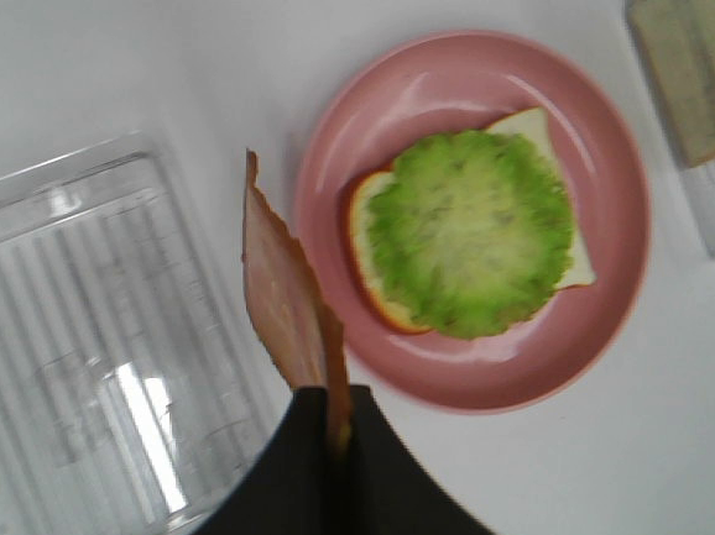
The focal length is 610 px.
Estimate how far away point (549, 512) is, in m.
0.37
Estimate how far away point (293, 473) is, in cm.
8.5
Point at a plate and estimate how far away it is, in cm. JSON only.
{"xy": [449, 80], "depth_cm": 35.6}
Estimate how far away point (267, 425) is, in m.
0.34
